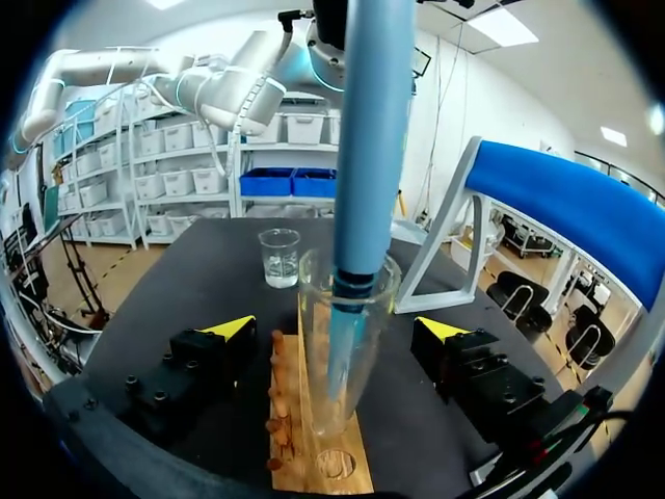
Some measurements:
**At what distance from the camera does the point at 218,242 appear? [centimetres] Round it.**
About 47 cm.

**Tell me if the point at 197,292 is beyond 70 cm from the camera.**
No.

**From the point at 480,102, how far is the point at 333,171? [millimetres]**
Roughly 2240 mm.

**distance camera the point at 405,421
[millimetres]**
Somewhere near 161 mm.

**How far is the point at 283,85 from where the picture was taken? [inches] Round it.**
Maybe 9 in.

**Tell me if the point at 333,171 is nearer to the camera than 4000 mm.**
Yes.

